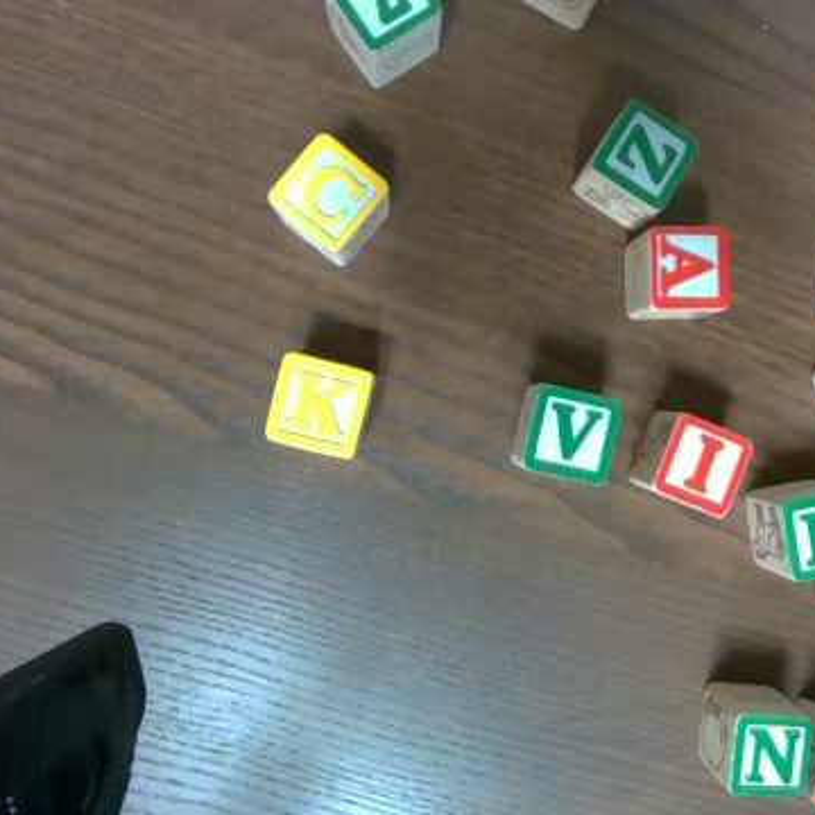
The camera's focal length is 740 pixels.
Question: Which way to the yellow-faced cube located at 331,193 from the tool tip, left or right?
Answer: left

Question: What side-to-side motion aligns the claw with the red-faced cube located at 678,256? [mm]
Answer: right by 66

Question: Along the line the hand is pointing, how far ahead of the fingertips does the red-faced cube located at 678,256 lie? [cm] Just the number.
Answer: 18.5

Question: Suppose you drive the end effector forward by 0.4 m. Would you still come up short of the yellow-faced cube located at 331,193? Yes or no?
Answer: No

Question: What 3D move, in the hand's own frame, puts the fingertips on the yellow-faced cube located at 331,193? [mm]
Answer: left by 52; up by 29; forward by 179

